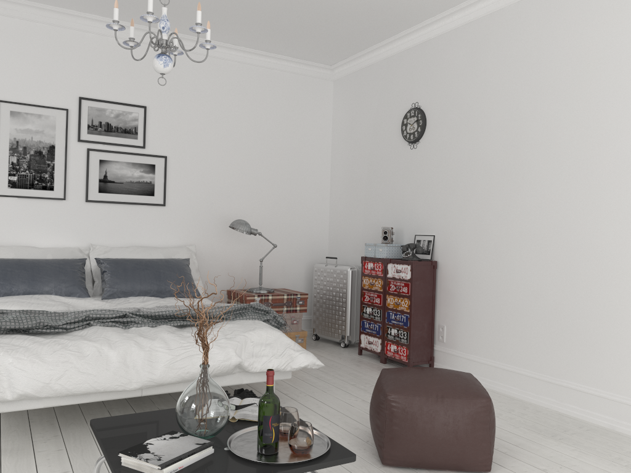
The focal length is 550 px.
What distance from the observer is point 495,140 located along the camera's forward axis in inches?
165

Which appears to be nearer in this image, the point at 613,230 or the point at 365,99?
the point at 613,230

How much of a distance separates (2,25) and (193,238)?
244cm

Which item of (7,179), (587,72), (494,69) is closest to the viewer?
(587,72)

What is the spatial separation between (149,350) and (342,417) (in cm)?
125

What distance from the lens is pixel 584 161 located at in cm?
354

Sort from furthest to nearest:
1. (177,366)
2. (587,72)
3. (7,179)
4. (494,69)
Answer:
(7,179), (494,69), (587,72), (177,366)

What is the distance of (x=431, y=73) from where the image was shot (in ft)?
15.8

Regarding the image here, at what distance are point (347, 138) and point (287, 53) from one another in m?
1.09

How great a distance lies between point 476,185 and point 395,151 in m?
1.12

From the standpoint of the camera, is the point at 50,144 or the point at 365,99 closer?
the point at 50,144

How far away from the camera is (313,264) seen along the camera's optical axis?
6164 mm

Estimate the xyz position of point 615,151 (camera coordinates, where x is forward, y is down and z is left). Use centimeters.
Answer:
(336, -52, -185)

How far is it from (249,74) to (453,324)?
3.28 m

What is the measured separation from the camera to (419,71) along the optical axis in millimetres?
4959

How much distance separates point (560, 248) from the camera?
367cm

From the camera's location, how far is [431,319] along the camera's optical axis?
183 inches

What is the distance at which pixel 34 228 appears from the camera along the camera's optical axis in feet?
15.6

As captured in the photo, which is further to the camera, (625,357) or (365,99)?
(365,99)

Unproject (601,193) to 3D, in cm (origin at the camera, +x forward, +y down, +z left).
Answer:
(343, -27, -180)

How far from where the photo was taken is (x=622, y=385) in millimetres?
3286

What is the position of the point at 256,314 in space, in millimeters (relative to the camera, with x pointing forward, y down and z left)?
(3722, 531, 401)

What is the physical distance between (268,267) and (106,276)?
1836mm
